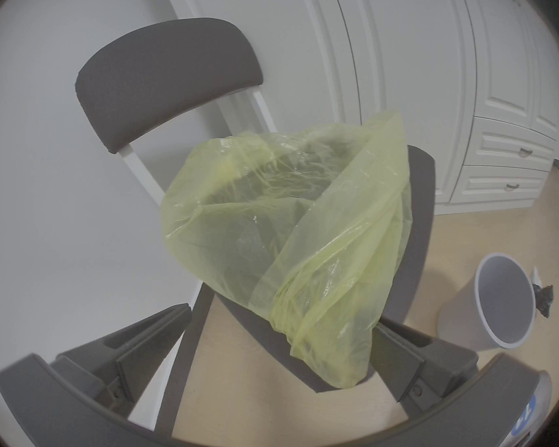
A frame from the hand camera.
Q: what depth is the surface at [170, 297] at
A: 47.0 cm
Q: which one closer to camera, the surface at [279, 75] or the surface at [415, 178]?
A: the surface at [415, 178]
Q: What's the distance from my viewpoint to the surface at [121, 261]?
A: 33.5 cm
